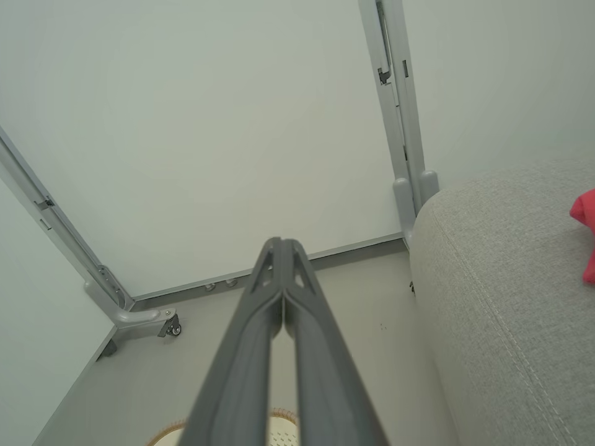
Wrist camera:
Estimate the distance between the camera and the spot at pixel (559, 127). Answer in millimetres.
Estimated at 702 millimetres.
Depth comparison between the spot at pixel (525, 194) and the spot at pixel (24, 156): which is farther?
The spot at pixel (24, 156) is the farther one.
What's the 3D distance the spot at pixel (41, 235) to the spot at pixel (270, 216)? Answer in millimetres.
Just about 612 millimetres.
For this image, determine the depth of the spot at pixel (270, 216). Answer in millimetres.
It's about 842 millimetres away.
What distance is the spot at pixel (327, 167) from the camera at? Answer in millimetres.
Roughly 771 millimetres.
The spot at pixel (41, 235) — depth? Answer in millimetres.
735 millimetres, roughly.
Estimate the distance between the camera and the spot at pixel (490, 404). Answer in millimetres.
I'd say 261 millimetres.
